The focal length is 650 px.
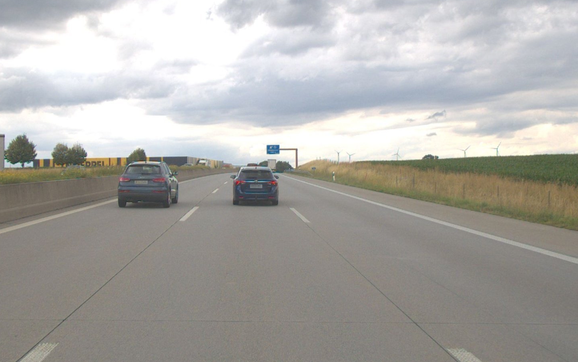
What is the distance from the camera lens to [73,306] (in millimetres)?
6880

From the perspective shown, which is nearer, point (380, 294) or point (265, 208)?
point (380, 294)

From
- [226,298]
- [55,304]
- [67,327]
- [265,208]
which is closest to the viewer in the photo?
[67,327]

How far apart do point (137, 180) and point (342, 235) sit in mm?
8322

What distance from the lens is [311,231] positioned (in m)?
15.1

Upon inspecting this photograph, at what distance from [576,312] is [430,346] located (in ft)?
7.64

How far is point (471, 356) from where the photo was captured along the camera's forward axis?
535cm

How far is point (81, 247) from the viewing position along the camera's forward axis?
11.7 m

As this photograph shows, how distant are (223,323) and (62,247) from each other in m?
6.31

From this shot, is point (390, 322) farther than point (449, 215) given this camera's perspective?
No

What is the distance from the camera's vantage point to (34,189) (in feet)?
62.3

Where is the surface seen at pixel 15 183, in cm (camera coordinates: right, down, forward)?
(-771, 7, 1785)

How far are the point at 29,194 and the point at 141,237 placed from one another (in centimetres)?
659

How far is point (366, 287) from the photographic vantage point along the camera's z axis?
27.3ft

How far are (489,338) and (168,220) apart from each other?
12.5 metres

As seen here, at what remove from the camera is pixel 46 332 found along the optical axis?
5.82m

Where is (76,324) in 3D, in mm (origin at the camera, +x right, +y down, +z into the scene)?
(-2043, 1307, 6154)

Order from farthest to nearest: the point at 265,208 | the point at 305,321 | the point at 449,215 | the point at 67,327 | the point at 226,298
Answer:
the point at 265,208
the point at 449,215
the point at 226,298
the point at 305,321
the point at 67,327

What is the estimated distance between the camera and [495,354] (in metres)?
5.46

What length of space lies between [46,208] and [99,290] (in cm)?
1303

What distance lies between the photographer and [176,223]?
1669 centimetres

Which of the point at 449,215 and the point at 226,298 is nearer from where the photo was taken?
the point at 226,298

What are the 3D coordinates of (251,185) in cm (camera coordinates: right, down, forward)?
(-130, 14, 2273)
